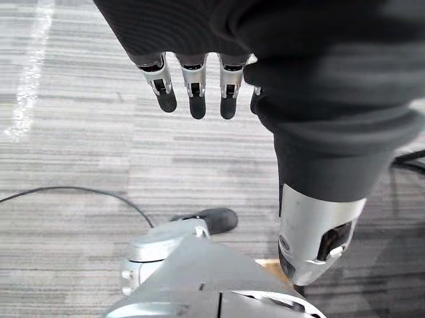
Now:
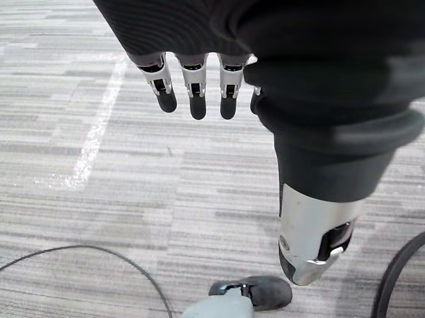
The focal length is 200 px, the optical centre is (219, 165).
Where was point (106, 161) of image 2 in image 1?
[48, 109]
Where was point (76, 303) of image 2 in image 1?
[43, 245]
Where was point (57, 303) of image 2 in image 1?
[23, 247]
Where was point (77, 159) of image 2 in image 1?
[13, 107]
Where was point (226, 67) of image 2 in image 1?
on the gripper
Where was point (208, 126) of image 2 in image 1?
hidden
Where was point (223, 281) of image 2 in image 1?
[180, 215]
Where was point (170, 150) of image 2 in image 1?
[121, 96]
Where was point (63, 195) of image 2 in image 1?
[5, 146]
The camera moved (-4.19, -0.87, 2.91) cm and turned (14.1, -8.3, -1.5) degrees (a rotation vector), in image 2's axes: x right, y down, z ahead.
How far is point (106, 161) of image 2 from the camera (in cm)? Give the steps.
In image 1: (48, 109)
Lens distortion: small
Without the rotation = (48, 109) rotated by (-14.1, 8.3, 1.5) degrees = (99, 159)
Shift in x = 99 − 106 = -7 px, too small to triangulate
Depth ≈ 62.1 cm
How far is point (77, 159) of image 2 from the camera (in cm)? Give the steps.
In image 1: (13, 107)
Lens distortion: small
Without the rotation = (13, 107) rotated by (-14.1, 8.3, 1.5) degrees = (72, 157)
Shift in x = 72 − 77 = -5 px, too small to triangulate
Depth ≈ 62.6 cm
